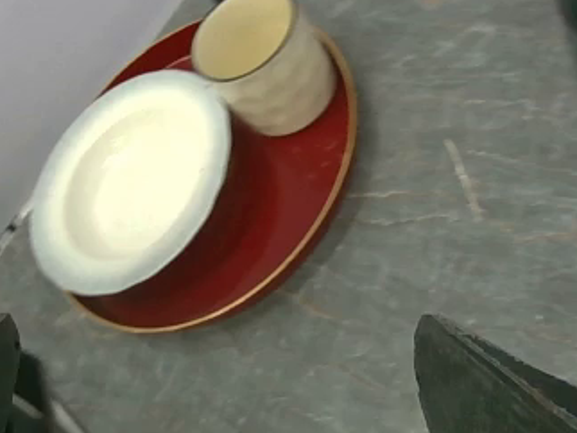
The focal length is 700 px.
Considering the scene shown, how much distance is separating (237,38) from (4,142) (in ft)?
1.069

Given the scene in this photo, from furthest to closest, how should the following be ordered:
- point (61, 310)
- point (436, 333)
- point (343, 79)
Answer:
point (61, 310) > point (343, 79) > point (436, 333)

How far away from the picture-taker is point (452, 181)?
49.0 centimetres

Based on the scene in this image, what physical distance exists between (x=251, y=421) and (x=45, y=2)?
47.2cm

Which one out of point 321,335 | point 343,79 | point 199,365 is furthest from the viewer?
point 343,79

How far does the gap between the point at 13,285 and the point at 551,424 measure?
2.074 feet

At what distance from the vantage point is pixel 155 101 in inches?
23.92

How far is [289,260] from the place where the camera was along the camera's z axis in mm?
488

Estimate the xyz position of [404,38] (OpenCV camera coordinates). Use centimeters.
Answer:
(9.0, -14.0, 56.4)

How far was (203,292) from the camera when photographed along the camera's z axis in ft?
1.747

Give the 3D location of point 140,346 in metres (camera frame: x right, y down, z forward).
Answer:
(-0.118, 0.104, 0.548)

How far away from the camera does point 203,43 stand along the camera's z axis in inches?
21.04

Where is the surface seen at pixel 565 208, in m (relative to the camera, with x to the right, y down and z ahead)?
(0.169, -0.005, 0.447)

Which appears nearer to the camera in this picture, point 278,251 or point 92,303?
point 278,251

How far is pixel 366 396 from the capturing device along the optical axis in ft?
1.473

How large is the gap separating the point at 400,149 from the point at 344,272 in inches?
3.96

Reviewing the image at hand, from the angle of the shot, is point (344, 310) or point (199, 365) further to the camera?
point (199, 365)

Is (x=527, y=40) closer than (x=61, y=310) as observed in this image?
Yes

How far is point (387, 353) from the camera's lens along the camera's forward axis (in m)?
0.456

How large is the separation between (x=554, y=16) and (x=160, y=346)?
0.375 meters

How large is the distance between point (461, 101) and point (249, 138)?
169 mm

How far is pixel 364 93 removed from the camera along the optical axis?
55.8 cm

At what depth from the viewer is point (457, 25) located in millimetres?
546
